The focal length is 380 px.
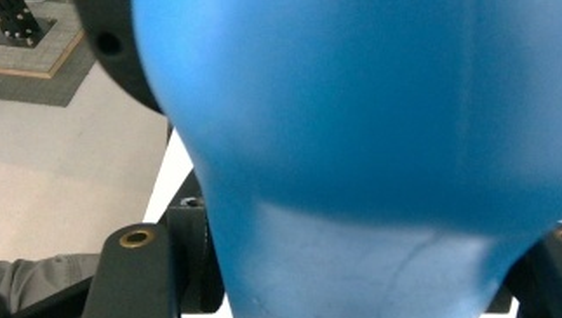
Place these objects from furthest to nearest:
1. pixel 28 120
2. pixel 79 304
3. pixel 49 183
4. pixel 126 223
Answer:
pixel 28 120 → pixel 49 183 → pixel 126 223 → pixel 79 304

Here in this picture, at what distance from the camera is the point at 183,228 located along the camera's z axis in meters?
0.082

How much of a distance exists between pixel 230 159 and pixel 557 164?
37mm

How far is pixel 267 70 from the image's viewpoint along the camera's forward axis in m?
0.039

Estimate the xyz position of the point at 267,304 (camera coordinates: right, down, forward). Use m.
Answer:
(-0.003, 0.027, 0.071)

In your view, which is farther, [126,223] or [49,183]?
[49,183]

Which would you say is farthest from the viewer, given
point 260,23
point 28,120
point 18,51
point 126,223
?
point 18,51

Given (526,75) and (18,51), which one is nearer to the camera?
(526,75)

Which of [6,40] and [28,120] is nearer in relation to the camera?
[28,120]

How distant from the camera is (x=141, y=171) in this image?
1127 mm

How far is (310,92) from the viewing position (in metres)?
0.039

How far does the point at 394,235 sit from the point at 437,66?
0.072ft

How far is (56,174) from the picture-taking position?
1.119 meters

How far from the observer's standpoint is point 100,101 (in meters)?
1.287

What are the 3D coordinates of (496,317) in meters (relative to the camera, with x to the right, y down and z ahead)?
(0.157, 0.115, 0.270)

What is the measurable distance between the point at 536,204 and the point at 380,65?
26 mm

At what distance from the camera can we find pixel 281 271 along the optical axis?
61mm

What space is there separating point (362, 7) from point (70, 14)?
5.919 feet

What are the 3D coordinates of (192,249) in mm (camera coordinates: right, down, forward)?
(-19, 19, 81)

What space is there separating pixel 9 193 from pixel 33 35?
681 millimetres

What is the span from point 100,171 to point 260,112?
1207 mm

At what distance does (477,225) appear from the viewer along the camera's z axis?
0.047 m

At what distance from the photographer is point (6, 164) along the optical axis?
1.143m
